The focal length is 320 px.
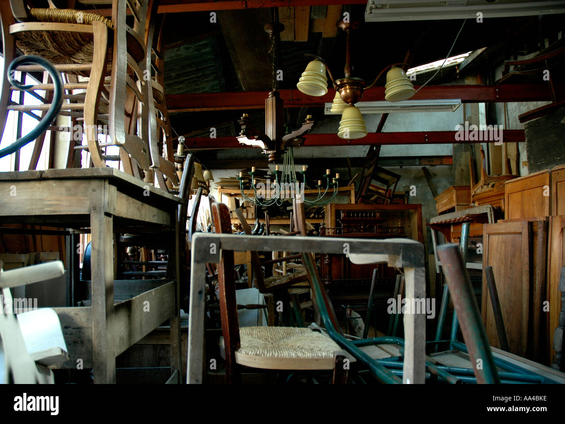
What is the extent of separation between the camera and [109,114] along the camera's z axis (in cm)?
141

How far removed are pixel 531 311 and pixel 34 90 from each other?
471 cm

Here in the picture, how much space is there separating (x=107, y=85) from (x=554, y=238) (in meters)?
3.71

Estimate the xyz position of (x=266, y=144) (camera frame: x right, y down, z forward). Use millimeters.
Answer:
(-178, -755, 3606)

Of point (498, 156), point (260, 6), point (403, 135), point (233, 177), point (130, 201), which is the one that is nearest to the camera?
point (130, 201)

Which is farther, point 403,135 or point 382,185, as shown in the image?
point 382,185

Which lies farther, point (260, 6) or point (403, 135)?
point (403, 135)

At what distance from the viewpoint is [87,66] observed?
1.57 m

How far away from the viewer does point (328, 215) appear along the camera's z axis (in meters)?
7.48

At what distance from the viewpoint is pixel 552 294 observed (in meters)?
2.56

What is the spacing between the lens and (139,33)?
6.53ft

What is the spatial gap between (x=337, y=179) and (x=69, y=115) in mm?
4139

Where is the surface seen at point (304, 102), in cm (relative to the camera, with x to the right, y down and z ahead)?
(33, -169, 497)

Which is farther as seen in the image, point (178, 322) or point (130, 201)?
point (178, 322)

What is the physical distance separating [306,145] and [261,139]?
2881 mm

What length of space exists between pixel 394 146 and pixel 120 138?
9546mm

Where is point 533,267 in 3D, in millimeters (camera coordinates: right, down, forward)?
(2122, 472, 2736)

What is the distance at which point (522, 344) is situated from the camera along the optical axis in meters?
2.69

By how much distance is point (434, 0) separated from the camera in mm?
2653

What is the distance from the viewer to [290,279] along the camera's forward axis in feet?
9.53

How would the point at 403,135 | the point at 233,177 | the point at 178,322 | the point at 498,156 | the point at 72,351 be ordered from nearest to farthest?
1. the point at 72,351
2. the point at 178,322
3. the point at 403,135
4. the point at 498,156
5. the point at 233,177

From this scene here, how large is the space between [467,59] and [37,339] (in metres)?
10.5

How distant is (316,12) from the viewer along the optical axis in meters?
3.39
